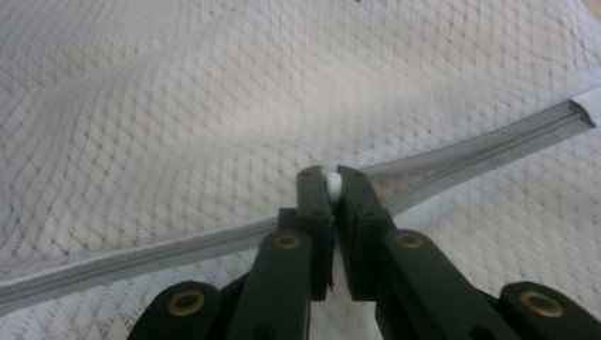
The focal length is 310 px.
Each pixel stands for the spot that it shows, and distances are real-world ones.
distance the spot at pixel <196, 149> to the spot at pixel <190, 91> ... 3.0 cm
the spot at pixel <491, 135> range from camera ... 13.7 cm
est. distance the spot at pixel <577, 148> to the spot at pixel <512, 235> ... 5.1 cm
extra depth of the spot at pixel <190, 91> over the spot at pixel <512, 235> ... 2.2 cm
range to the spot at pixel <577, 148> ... 13.3 cm
